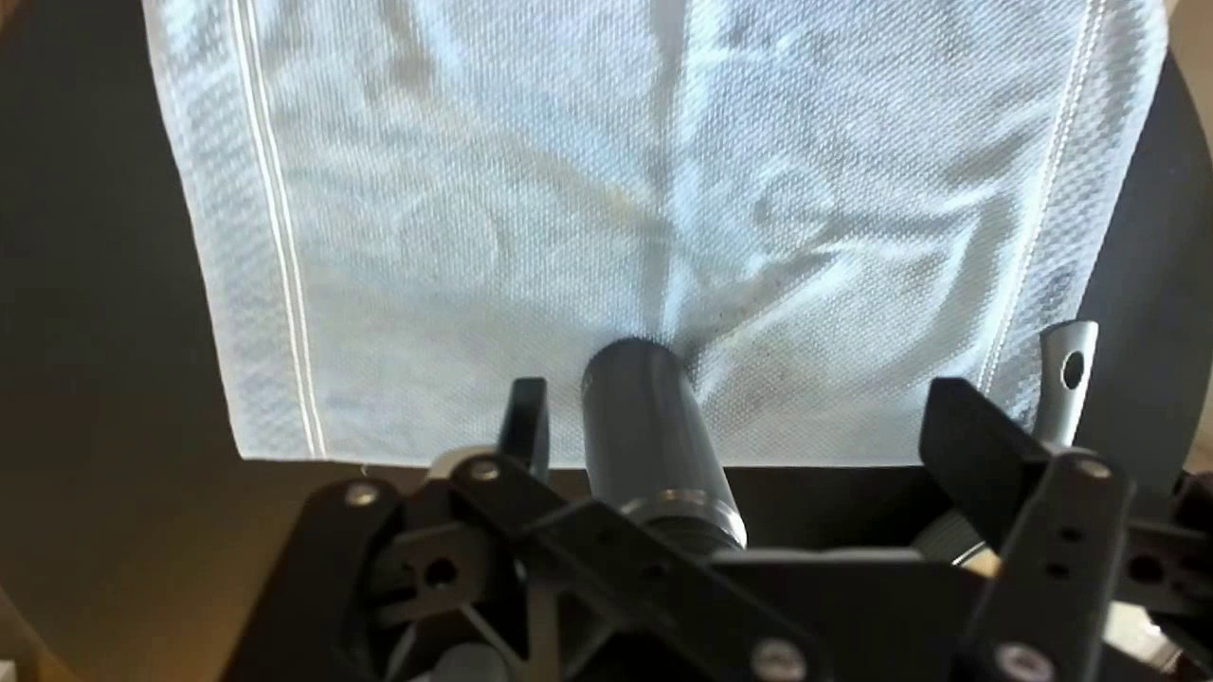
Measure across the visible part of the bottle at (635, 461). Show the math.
Physical size ≈ 8.0 cm
Edge pixels: (589, 479), (708, 433)
Apparent size = √((708 − 589)² + (479 − 433)²) = 128 px
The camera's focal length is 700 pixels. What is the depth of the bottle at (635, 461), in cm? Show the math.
Distance from the camera = focal length × physical size / apparent size = 700 × 8.0 / 128 = 43.8 cm
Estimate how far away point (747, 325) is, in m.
0.550
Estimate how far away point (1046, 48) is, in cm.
48.0
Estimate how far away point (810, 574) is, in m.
0.094
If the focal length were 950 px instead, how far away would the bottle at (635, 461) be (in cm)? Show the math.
Distance from the camera = focal length × physical size / apparent size = 950 × 8.0 / 128 = 59.4 cm
